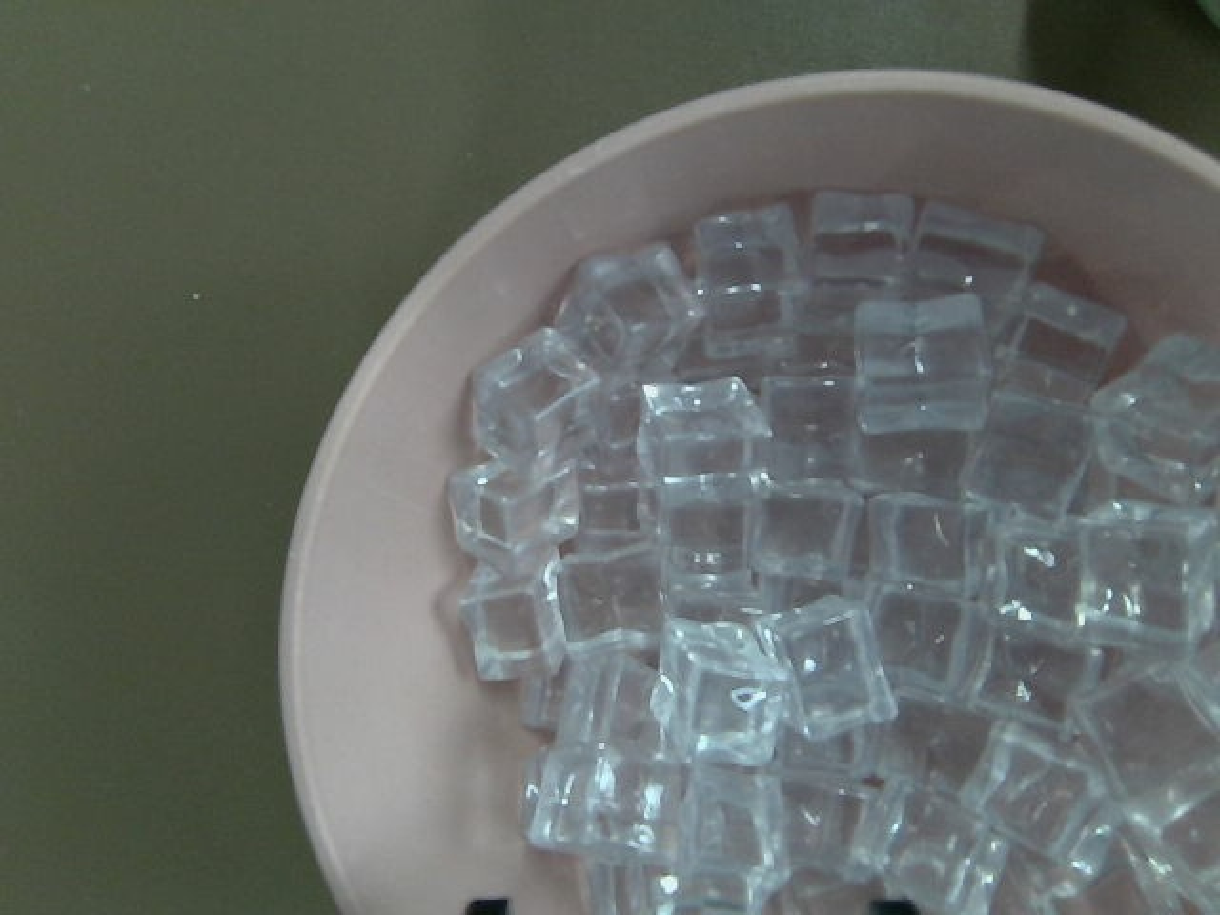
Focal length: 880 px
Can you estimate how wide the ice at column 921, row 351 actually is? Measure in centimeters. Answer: 2.5 cm
